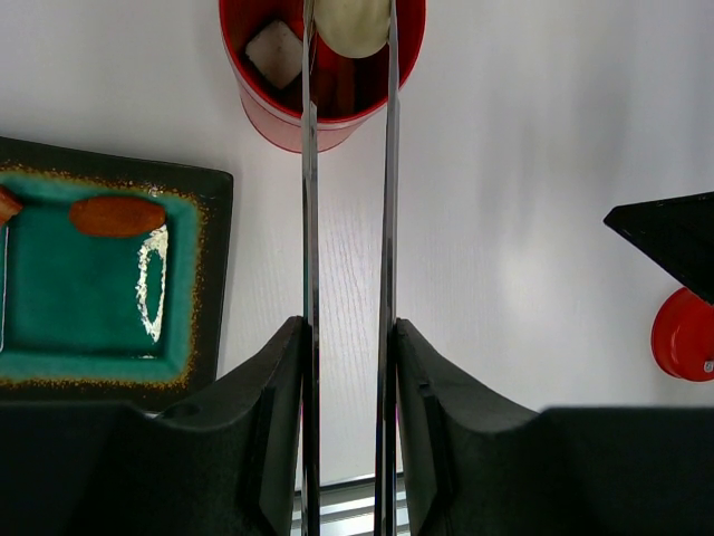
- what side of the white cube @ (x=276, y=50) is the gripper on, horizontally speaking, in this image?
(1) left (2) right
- 2
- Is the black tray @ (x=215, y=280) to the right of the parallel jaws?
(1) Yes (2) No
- 2
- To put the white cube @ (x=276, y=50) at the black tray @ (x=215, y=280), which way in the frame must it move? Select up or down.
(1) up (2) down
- 2
